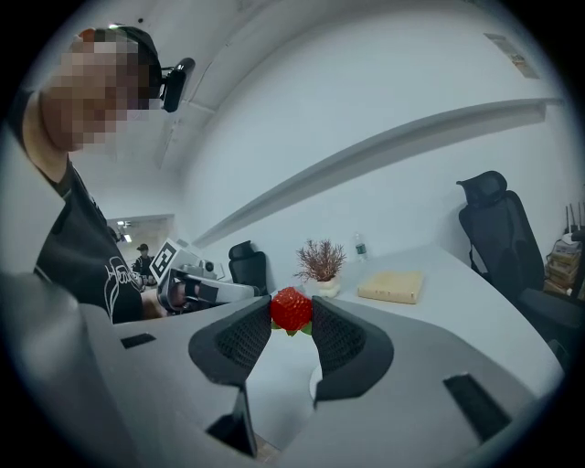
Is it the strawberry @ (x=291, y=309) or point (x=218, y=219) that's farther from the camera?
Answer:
Point (x=218, y=219).
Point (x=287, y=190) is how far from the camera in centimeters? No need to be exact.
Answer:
Approx. 116 centimeters.
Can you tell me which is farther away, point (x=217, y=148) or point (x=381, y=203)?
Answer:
Point (x=217, y=148).
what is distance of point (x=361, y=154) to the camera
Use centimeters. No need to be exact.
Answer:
Approx. 81 centimeters.
